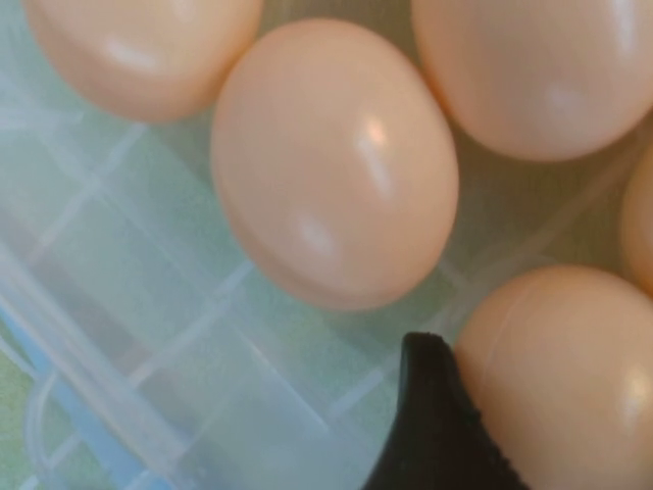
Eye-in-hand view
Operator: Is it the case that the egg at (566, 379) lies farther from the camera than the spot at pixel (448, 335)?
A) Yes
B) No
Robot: B
